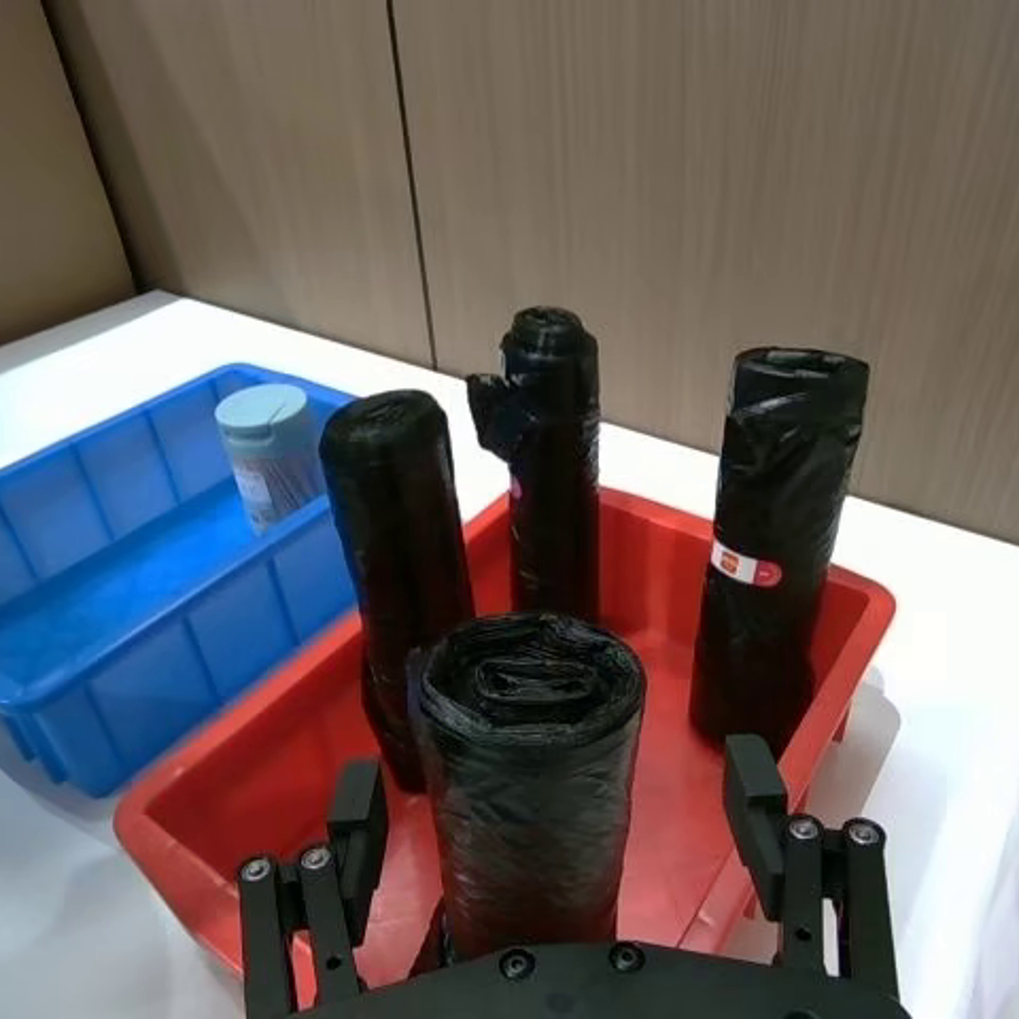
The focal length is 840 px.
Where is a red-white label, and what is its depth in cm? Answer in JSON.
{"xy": [750, 563], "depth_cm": 30.4}
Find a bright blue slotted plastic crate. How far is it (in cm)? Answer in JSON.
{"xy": [60, 563], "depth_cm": 46.4}
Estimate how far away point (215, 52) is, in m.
0.633
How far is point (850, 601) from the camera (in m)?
0.333
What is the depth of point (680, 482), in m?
0.531
